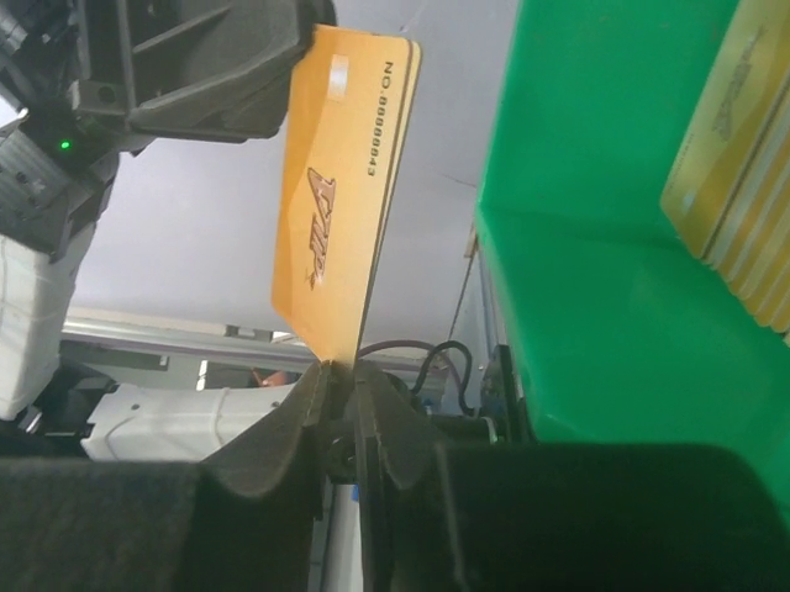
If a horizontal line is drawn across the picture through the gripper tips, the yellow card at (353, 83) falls above it.
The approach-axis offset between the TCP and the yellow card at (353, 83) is 39 mm.
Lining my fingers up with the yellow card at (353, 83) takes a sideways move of 9 mm to the right.
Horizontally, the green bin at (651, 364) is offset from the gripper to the right.
